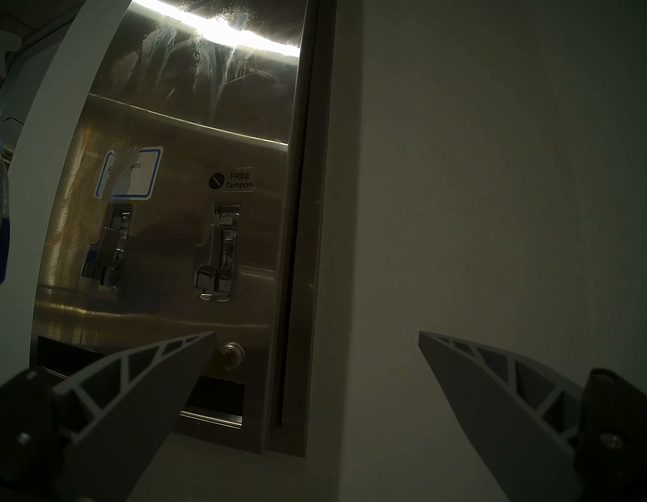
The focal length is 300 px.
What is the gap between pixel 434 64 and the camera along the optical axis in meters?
0.321

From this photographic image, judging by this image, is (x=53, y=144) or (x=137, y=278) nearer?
(x=137, y=278)

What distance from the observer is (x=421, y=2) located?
0.345m

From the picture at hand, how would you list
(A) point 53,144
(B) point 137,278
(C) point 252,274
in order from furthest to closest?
1. (A) point 53,144
2. (B) point 137,278
3. (C) point 252,274

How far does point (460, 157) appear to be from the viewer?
292 millimetres

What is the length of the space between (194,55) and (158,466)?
458mm

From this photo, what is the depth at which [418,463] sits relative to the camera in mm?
239

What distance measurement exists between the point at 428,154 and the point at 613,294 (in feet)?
0.734

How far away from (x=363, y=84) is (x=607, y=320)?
1.134ft

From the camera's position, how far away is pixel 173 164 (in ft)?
0.937

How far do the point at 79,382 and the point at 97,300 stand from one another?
269mm

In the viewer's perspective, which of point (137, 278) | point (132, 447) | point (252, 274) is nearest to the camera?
point (132, 447)

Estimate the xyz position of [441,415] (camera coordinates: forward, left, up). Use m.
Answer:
(0.245, -0.103, -0.142)

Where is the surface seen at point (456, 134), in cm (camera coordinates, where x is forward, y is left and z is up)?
(29.8, -13.7, 12.0)

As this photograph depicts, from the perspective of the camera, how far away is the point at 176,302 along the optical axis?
0.254m

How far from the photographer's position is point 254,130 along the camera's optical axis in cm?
27.5

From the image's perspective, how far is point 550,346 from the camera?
0.240 metres

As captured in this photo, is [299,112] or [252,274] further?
[299,112]

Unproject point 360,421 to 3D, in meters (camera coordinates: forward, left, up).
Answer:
(0.255, -0.033, -0.152)

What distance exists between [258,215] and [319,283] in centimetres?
8.8

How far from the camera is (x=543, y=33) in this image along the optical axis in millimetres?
308

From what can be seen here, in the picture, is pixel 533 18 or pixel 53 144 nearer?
pixel 533 18

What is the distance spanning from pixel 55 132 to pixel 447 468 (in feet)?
2.345
